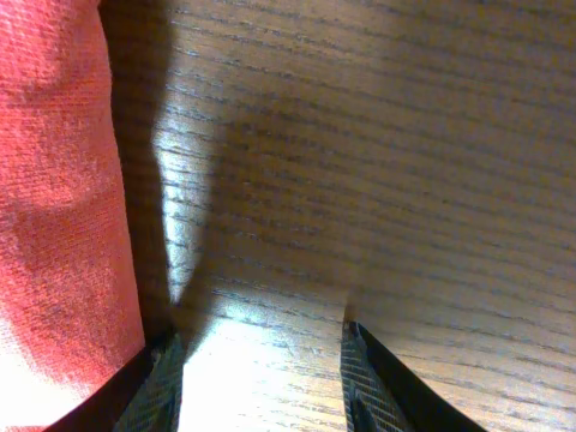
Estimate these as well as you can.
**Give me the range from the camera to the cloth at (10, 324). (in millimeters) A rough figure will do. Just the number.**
77

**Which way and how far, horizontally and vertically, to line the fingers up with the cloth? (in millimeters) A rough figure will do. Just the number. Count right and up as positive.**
[-49, 19]

